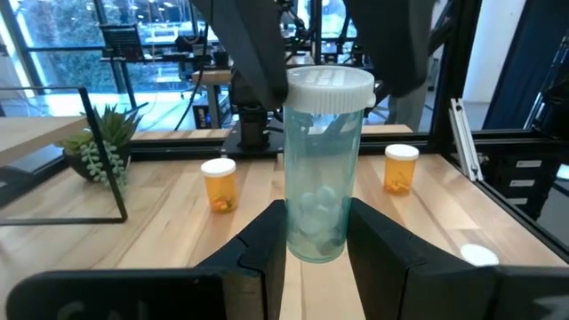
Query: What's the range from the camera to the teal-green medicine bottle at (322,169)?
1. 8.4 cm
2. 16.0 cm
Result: 1
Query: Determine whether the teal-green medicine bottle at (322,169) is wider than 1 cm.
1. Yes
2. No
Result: 1
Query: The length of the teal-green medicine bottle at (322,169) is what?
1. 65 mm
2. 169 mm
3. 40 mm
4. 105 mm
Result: 1
